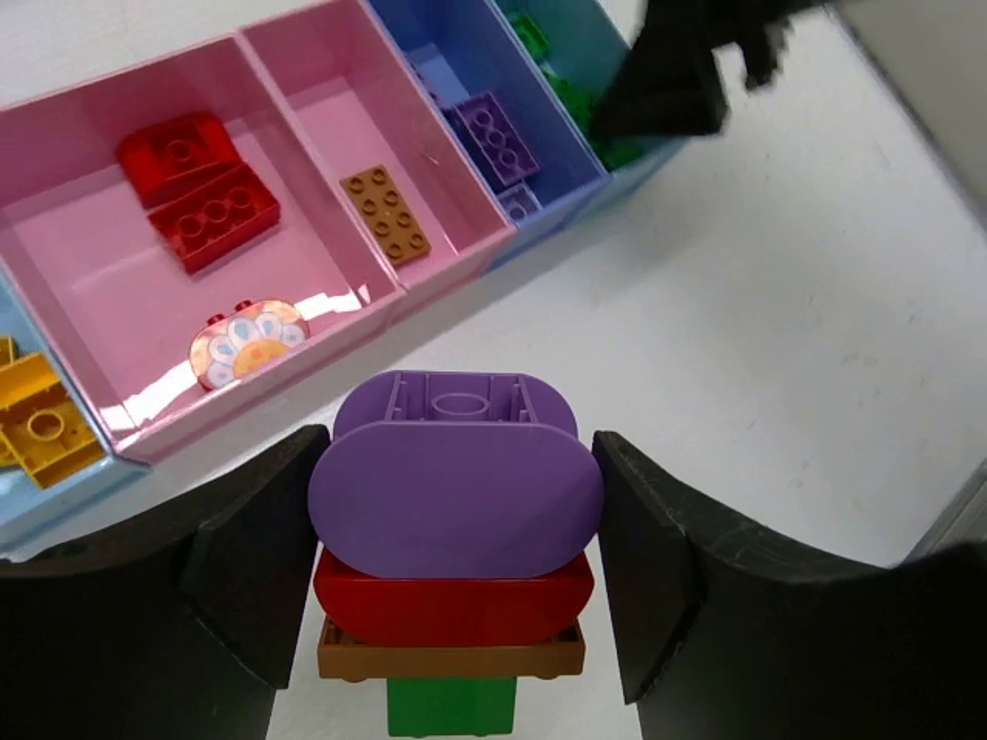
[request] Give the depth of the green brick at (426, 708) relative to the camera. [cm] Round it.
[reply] 15 centimetres
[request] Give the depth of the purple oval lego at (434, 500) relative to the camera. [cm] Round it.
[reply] 13 centimetres
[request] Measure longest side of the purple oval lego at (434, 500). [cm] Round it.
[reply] 6 centimetres
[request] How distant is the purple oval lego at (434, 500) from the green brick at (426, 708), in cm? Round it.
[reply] 6 centimetres
